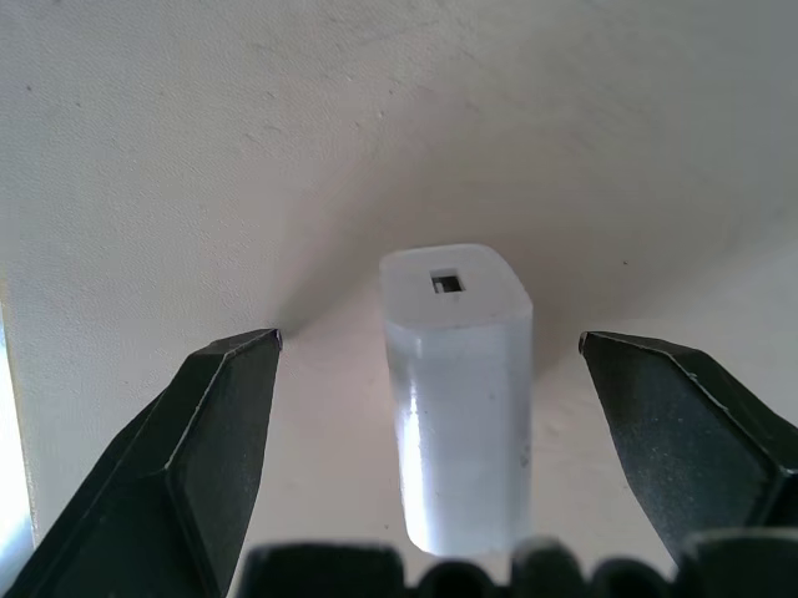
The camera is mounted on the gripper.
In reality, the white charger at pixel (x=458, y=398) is 2.3cm wide.
